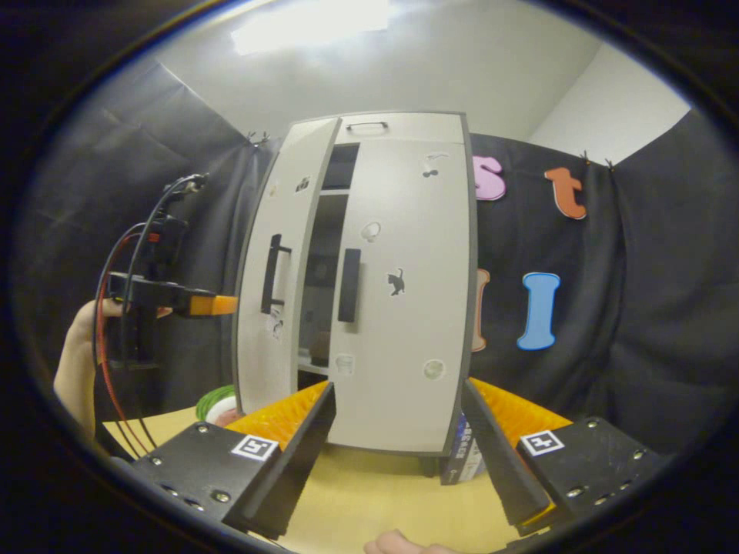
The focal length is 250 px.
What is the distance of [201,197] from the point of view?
743mm

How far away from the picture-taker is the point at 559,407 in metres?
0.655

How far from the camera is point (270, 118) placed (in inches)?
62.36

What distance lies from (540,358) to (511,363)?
122 millimetres

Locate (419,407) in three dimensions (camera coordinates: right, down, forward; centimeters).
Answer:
(8.8, 28.0, 39.9)

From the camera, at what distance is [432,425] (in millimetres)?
386

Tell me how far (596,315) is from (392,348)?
891 mm

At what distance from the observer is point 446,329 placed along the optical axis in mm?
422

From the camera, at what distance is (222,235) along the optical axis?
32.85 inches

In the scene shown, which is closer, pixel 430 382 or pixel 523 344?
pixel 430 382

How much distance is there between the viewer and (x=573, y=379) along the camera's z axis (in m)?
0.657

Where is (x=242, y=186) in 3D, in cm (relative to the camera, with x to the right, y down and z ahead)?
(-57.3, -45.1, 92.3)

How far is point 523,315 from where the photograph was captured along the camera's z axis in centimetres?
74.5

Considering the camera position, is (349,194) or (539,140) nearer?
(349,194)

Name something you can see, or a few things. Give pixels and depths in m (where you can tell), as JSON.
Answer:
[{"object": "shoe cabinet", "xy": [370, 285], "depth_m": 0.459}, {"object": "desk", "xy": [378, 500]}]

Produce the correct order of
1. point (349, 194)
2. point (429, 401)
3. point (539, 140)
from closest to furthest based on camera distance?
point (429, 401) < point (349, 194) < point (539, 140)

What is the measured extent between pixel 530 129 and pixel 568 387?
2550mm

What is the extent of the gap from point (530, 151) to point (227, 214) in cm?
136.1
